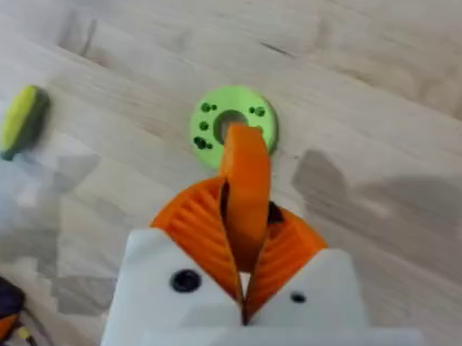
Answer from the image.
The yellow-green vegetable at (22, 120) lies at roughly 0.463 meters from the camera.
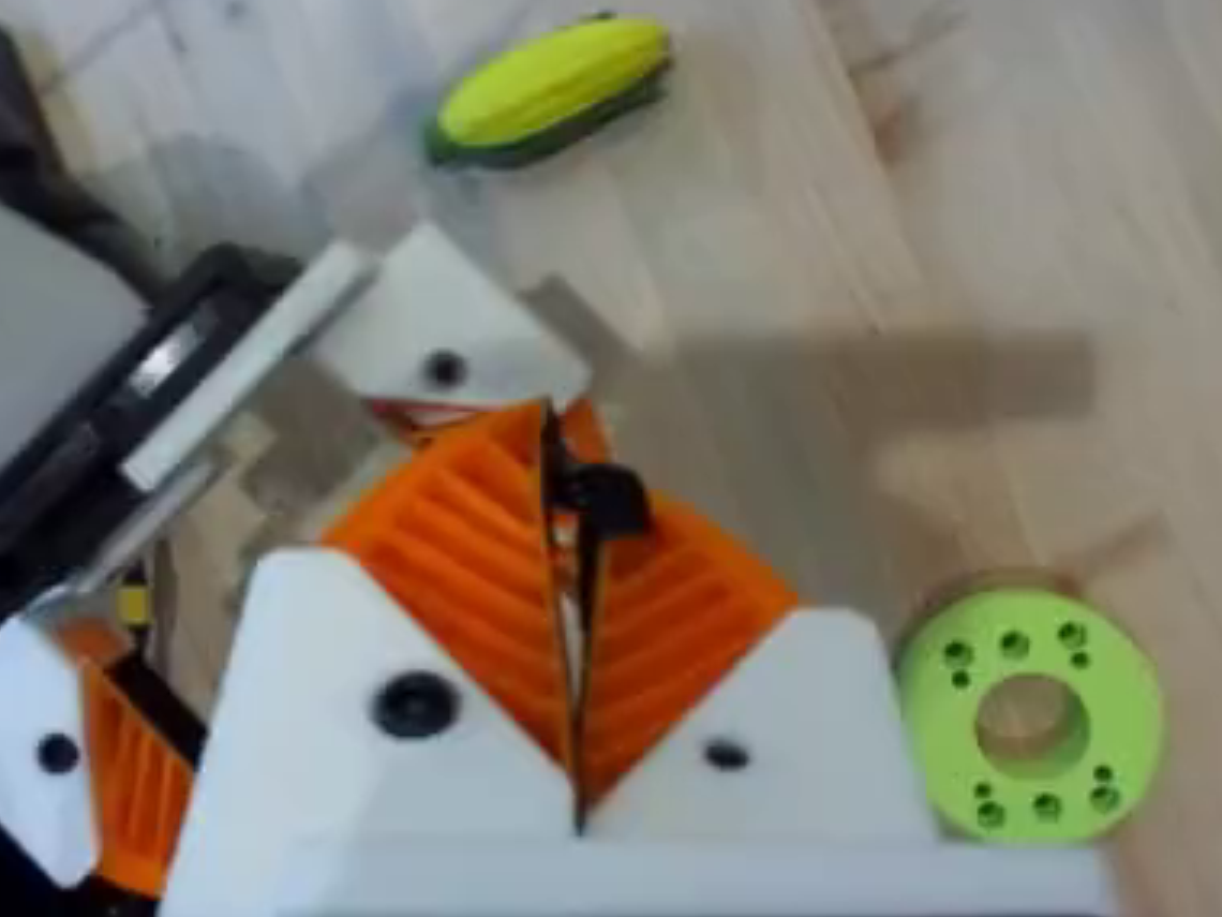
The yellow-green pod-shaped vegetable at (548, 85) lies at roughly 0.401 meters from the camera.
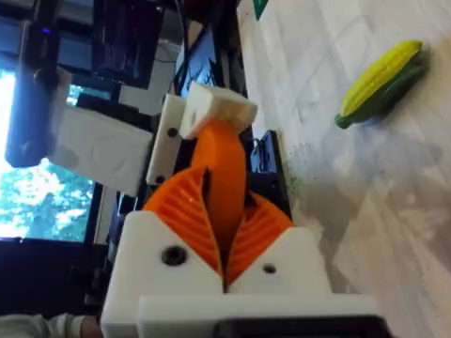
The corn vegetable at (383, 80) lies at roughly 0.282 meters from the camera.
